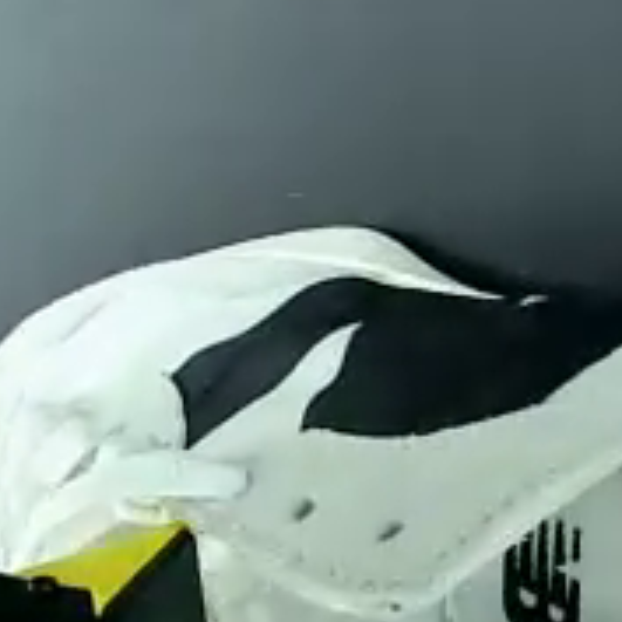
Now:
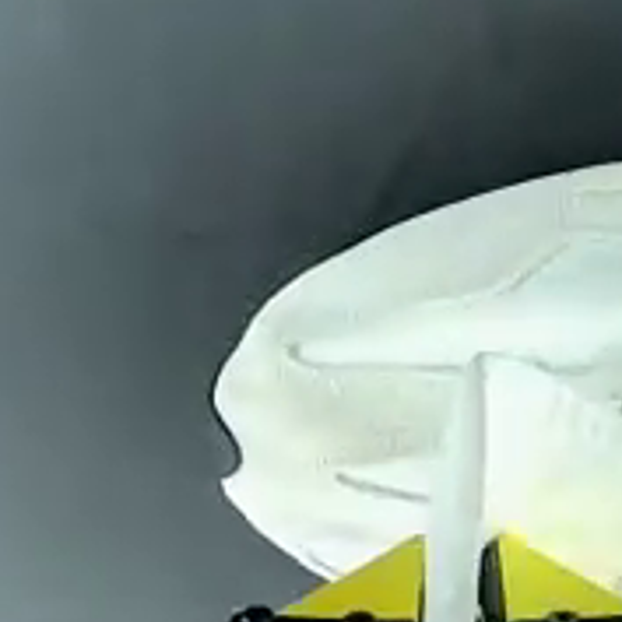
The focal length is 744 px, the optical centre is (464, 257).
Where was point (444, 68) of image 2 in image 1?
[132, 195]
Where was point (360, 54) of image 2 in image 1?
[87, 192]
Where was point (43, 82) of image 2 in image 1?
out of view
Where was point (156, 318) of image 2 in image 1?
out of view
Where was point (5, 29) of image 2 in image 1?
out of view
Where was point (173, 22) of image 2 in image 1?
out of view
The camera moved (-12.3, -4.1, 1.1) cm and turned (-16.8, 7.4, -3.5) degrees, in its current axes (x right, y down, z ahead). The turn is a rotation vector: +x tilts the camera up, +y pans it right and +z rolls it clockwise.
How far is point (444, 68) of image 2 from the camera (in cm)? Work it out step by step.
In image 1: (132, 195)
Lens distortion: too large to triangulate
Depth ≈ 17.6 cm
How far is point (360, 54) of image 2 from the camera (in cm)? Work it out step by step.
In image 1: (87, 192)
Lens distortion: too large to triangulate
Depth ≈ 17.9 cm
